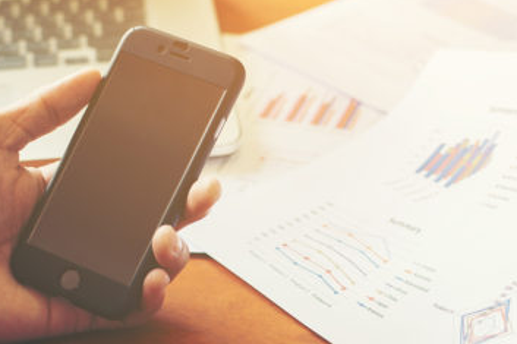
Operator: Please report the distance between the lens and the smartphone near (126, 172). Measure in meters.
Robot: 0.583m
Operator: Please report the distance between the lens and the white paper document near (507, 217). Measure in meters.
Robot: 0.590m
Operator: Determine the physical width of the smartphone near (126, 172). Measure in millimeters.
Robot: 64mm
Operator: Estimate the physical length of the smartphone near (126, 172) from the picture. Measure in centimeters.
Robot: 14.2cm
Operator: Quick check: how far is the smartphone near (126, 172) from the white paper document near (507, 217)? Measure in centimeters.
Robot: 19.1cm
